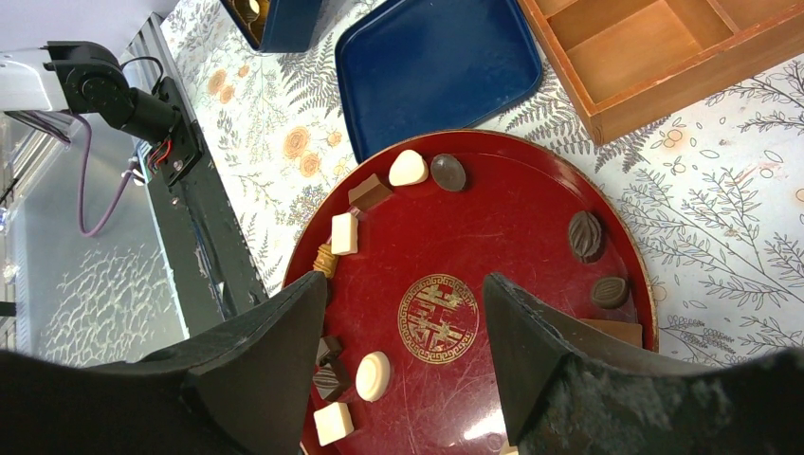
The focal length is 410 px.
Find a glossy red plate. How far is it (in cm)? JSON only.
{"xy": [439, 237], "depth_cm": 34.2}
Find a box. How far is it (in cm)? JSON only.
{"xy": [646, 54], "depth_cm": 29.5}
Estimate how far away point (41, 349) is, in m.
0.636
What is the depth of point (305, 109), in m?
0.469
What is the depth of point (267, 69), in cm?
52.3
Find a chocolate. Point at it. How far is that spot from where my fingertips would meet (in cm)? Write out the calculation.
Where the fingertips would meet: at (403, 282), depth ~ 14.9 cm
Chocolate: at (584, 225), depth ~ 27.4 cm
Ahead = object depth - fingertip depth = 27.4 - 14.9 = 12.5 cm
Right of the fingertips ~ 12.1 cm
Down from the fingertips ~ -2.3 cm
Total distance = sqrt(ahead**2 + right**2 + down**2) = sqrt(12.5**2 + 12.1**2 + (-2.3)**2) = 17.5 cm
